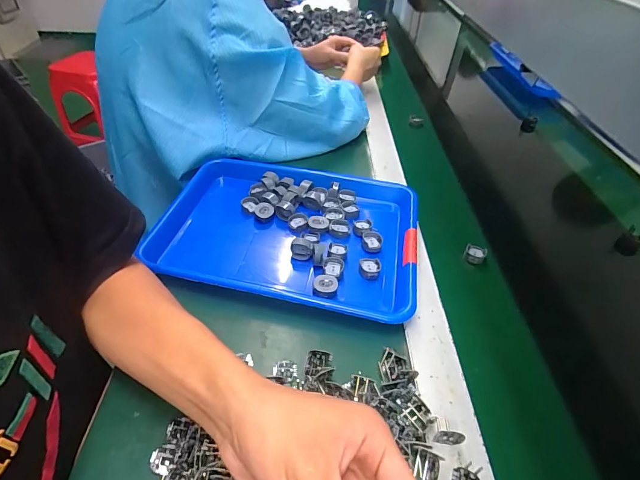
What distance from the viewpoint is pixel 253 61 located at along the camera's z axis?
0.534 metres

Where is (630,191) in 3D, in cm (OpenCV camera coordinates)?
(71.8, -11.4, 91.5)

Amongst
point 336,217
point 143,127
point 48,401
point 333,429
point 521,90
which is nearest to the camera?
point 333,429

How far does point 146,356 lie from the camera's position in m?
0.261

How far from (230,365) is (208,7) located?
51.4cm

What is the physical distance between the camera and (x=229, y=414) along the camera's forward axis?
0.212m

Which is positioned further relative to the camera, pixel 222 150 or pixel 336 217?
pixel 222 150

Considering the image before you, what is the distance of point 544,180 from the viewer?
1.394 metres

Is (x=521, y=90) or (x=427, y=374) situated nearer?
(x=427, y=374)

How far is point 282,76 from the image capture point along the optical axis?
1.824 ft

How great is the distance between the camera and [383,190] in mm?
551

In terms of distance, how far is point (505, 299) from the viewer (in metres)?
0.522

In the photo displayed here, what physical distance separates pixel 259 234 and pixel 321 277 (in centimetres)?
11.7

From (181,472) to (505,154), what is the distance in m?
1.619

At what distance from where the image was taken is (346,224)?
50.1 centimetres

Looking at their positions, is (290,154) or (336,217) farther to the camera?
(290,154)

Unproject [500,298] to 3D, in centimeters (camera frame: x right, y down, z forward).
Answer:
(24.7, 8.1, 52.7)

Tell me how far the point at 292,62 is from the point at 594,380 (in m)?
0.739

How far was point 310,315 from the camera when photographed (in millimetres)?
413

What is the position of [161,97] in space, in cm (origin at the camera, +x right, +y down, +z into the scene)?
(-25.5, -22.7, 55.8)

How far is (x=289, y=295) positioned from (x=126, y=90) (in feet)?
1.469

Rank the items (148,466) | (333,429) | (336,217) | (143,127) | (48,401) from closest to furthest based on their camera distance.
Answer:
1. (333,429)
2. (48,401)
3. (148,466)
4. (336,217)
5. (143,127)

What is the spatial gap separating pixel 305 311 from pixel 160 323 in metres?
0.179
